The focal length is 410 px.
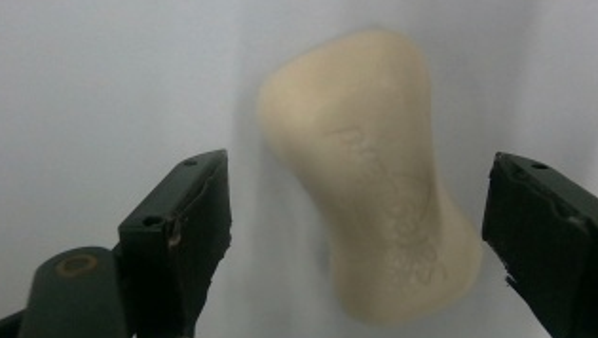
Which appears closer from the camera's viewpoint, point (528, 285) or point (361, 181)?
point (528, 285)

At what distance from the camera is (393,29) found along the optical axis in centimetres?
13.3

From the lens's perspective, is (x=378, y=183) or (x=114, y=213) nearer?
(x=378, y=183)

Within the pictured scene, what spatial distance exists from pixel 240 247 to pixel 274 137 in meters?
0.05

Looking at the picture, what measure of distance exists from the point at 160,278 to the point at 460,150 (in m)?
0.12

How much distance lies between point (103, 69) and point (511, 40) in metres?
0.13

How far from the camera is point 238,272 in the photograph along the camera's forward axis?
0.15 metres

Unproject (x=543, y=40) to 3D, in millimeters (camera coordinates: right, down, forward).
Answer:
(84, -44, 137)

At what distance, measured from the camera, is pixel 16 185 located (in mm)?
141

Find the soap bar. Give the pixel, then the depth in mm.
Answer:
(371, 173), 114 mm

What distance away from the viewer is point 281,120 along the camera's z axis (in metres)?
0.12

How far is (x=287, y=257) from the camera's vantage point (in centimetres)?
15.5

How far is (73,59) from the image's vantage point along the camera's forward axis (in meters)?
0.13

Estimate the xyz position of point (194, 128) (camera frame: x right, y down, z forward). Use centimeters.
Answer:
(-3.5, -1.4, 13.8)

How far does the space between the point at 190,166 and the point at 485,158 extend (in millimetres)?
107

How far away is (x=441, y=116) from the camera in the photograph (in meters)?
0.14

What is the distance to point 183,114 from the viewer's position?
0.14m
